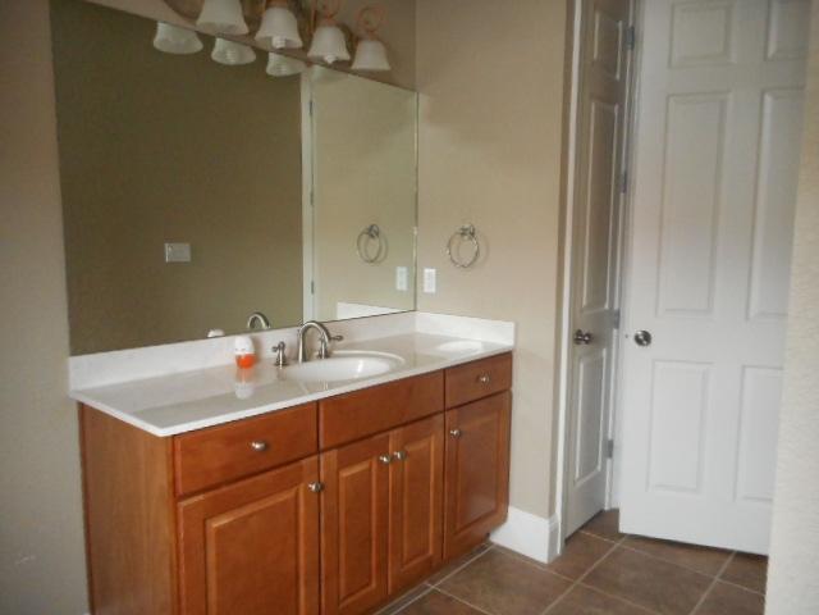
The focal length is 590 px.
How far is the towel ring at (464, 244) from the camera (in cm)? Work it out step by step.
Edges: (465, 224), (465, 269)
Real span ≈ 19.6 cm
Apparent span = 269 - 224 = 45 px
Distance = focal length · real span / apparent span = 590 · 19.6 / 45 = 257.0 cm
